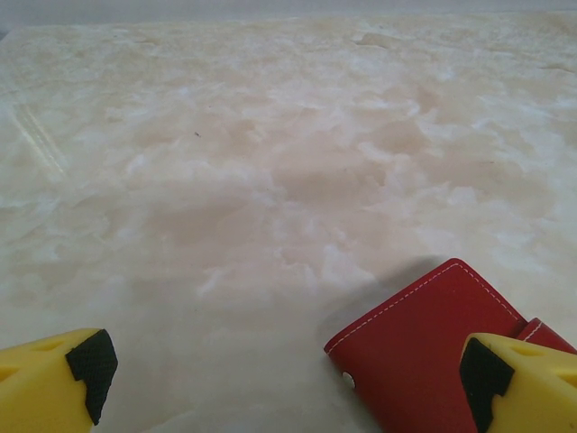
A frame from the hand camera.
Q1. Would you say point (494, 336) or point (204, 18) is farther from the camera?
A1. Point (204, 18).

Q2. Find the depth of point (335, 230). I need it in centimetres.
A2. 19.7 centimeters.

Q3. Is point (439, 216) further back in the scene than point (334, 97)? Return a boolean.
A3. False

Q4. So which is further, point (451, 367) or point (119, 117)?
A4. Point (119, 117).

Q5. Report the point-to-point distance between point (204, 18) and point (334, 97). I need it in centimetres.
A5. 19.9 centimeters.

